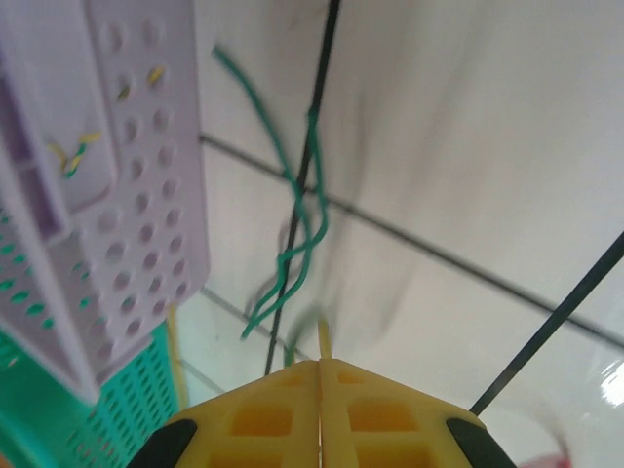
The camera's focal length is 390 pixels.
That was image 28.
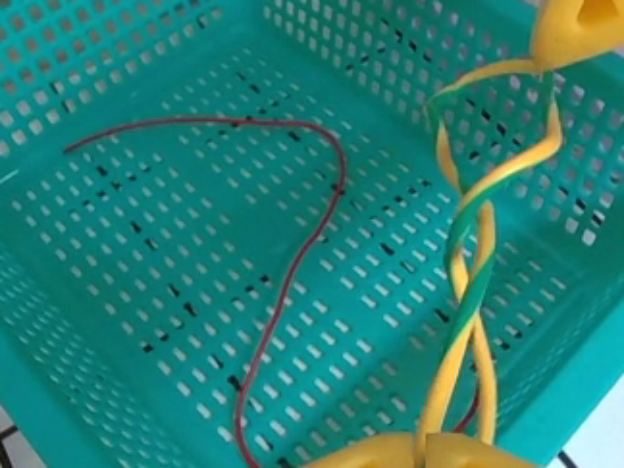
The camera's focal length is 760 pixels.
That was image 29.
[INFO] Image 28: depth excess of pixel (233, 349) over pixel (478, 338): 106 mm
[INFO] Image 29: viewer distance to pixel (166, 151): 444 mm
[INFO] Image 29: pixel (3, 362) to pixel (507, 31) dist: 242 mm
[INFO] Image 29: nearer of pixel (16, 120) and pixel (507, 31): pixel (507, 31)
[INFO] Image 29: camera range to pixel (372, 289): 379 mm
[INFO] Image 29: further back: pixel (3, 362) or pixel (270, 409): pixel (270, 409)
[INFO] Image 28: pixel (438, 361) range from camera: 158 mm
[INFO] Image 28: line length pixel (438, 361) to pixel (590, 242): 76 mm
